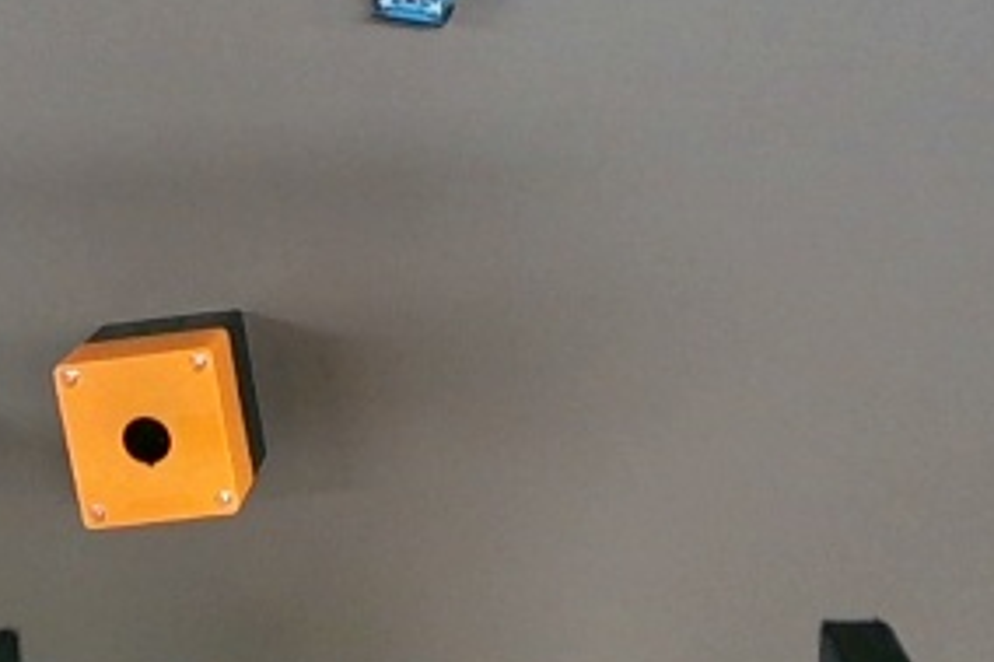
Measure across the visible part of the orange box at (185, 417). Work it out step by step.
Real span ≈ 8.4 cm
Endpoints: (67, 437), (257, 406)
Span in the image = sqrt((257 - 67)^2 + (437 - 406)^2) = 193 px
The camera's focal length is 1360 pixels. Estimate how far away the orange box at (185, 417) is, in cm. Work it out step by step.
Depth = focal length * real span / span in the image = 1360 * 8.4 / 193 = 59.2 cm
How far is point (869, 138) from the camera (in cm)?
63.2
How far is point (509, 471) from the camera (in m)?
0.66
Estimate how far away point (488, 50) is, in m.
0.63
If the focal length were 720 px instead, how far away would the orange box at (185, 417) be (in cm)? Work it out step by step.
Depth = focal length * real span / span in the image = 720 * 8.4 / 193 = 31.3 cm
